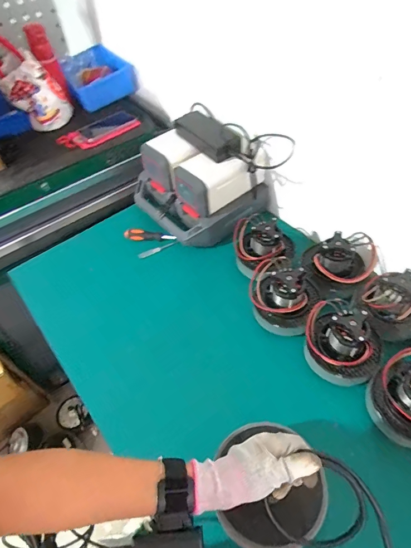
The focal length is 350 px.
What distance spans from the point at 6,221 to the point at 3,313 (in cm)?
29.9

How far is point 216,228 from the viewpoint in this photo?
82.5 centimetres

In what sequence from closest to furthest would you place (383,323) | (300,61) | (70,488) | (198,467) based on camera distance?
(70,488) < (198,467) < (383,323) < (300,61)

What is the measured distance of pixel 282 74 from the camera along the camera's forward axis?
6.215ft

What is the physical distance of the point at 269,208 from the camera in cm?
89.5

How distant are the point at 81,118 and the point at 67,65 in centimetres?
17.5

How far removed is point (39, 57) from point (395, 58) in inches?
62.73

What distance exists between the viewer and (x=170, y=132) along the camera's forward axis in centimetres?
85.7

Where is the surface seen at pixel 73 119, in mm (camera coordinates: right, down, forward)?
(-383, -449, 1031)

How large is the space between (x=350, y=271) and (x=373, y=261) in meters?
0.049

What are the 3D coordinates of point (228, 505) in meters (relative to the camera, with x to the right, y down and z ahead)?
(0.023, 0.233, 0.358)

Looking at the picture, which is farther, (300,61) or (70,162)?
(300,61)

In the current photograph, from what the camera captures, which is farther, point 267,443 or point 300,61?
point 300,61

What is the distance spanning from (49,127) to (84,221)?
278mm

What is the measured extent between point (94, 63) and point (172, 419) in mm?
1212

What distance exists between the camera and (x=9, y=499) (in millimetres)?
279

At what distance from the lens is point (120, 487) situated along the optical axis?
32.9 cm

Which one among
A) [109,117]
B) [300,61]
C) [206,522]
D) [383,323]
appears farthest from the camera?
[300,61]

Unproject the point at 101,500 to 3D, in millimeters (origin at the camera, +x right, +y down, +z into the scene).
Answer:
(-95, 206, 324)

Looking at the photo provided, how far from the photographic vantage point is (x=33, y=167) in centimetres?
85.3

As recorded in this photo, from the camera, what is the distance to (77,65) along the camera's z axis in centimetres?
109.9

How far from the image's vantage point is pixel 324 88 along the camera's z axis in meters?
1.964

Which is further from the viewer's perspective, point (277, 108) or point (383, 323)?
point (277, 108)
